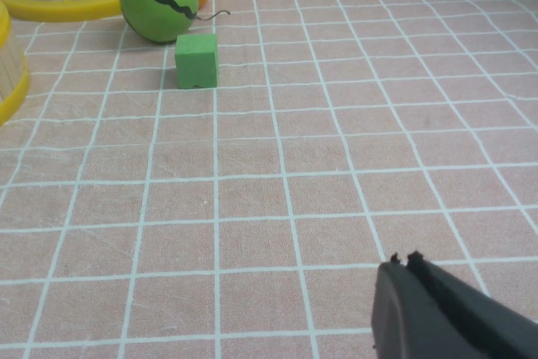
the green cube grasp width = 3.6 cm.
